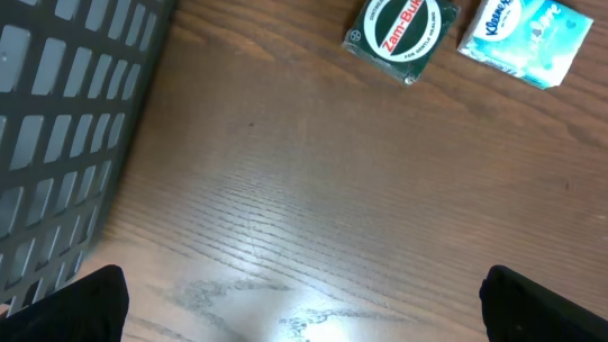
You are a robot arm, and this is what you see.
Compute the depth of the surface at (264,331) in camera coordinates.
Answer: 0.326 m
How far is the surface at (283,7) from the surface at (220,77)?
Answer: 0.076 m
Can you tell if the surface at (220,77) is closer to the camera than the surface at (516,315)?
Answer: no
